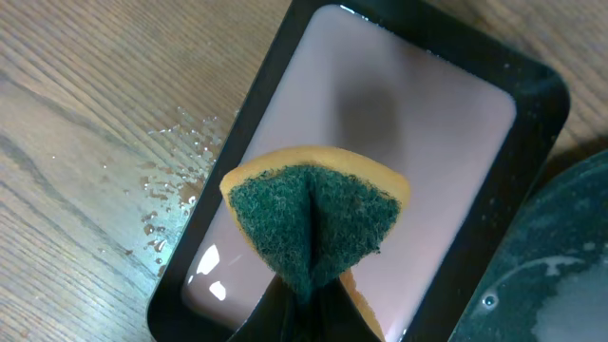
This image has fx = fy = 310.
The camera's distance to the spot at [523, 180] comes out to 202 millimetres.
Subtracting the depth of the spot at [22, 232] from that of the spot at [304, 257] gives -154 millimetres.
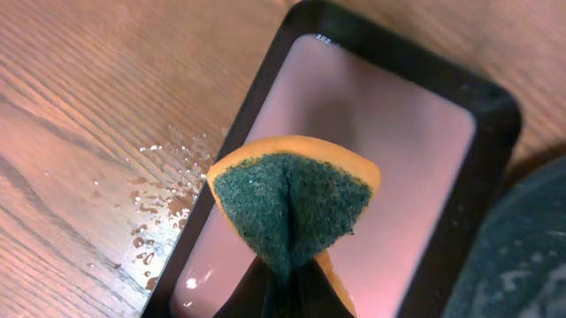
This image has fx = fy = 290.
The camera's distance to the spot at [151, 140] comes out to 226 millimetres.
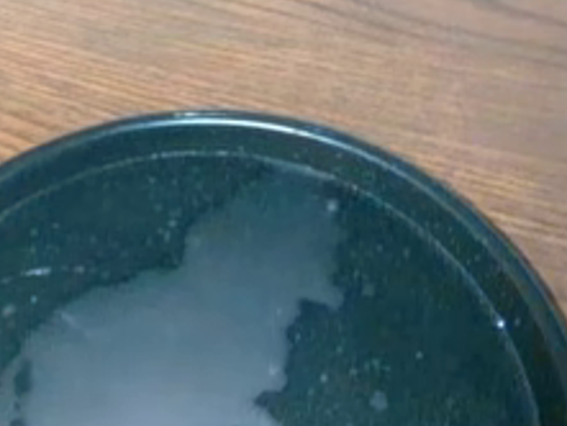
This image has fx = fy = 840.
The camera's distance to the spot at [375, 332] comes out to 404 millimetres.
